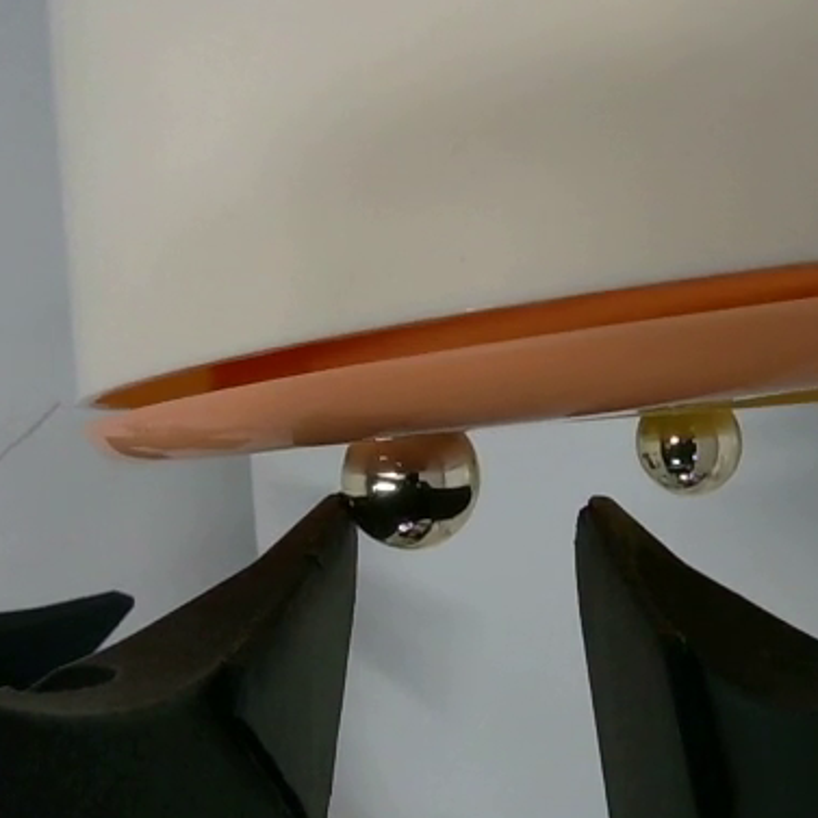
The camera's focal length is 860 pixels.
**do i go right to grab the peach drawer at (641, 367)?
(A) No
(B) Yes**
B

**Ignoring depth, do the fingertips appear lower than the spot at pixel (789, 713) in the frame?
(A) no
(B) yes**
A

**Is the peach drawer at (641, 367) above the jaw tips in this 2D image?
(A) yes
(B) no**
A

